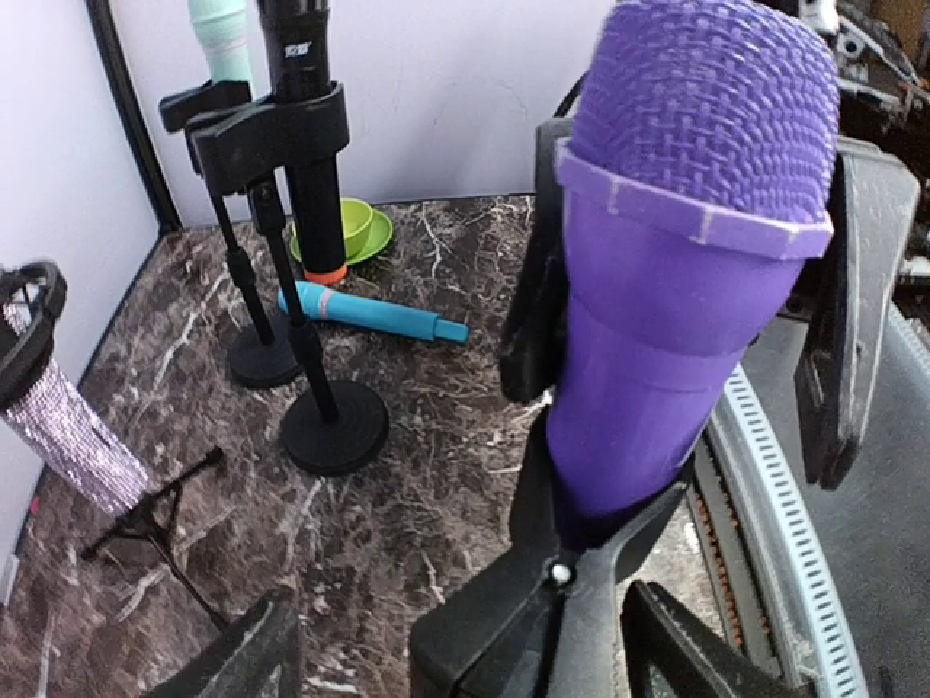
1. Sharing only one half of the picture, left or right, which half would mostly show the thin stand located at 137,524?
left
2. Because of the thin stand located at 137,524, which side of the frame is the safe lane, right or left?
right
